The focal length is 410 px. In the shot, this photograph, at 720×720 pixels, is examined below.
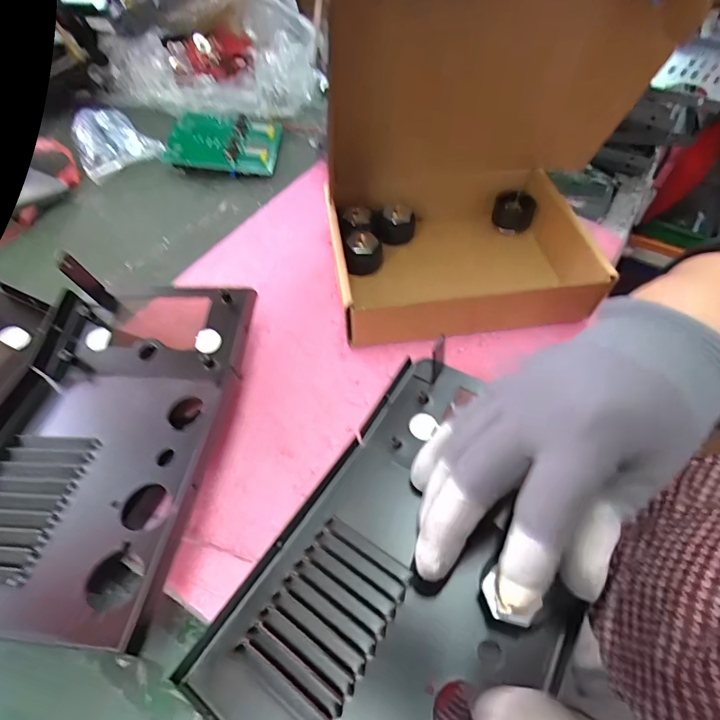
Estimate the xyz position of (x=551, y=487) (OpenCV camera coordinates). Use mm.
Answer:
(71, 47, 152)

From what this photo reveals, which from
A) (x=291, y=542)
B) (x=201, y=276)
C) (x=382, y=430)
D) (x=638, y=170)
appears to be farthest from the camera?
(x=638, y=170)

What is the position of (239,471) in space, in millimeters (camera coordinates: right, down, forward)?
(-67, 62, 229)

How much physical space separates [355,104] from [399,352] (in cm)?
20.8

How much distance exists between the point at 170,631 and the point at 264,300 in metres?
0.204

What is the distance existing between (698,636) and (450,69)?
374mm

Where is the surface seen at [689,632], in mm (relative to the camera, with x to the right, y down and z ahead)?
(209, 173, 262)

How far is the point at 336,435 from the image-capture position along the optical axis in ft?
0.793

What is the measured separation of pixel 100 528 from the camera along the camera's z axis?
0.622 ft

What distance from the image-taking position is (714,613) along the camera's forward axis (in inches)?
10.24

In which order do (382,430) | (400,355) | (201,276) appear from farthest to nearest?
1. (201,276)
2. (400,355)
3. (382,430)

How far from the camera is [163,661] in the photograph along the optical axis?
182 mm

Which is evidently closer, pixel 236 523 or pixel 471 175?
pixel 236 523

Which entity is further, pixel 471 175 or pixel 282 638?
pixel 471 175

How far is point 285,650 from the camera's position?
17.7 centimetres

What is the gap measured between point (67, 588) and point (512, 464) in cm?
19.1

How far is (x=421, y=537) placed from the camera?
177 millimetres

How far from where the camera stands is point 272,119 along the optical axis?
1.482 feet

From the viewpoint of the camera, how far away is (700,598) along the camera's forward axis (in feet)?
0.880

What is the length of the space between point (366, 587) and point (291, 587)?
0.035 meters

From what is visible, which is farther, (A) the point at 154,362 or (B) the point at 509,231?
(B) the point at 509,231

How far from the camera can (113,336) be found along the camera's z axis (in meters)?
0.267

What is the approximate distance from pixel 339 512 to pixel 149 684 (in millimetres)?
106
